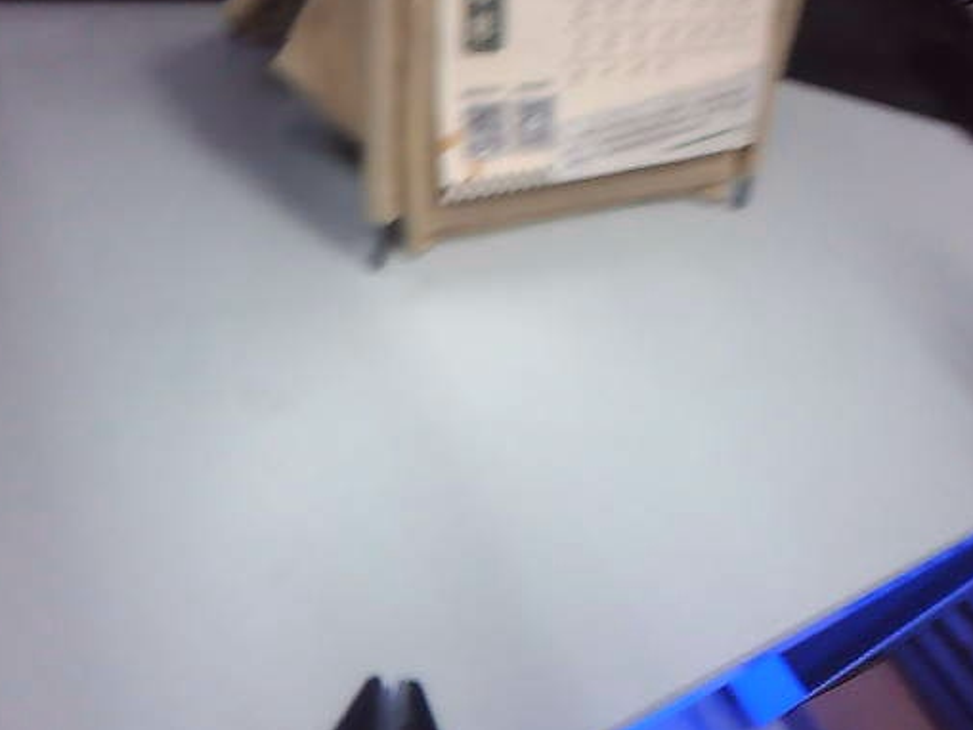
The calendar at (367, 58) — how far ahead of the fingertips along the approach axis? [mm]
Estimated 220 mm.
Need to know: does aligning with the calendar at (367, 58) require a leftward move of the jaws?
yes
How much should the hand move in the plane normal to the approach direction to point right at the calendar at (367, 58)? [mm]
Shift 27 mm to the left and 26 mm up.
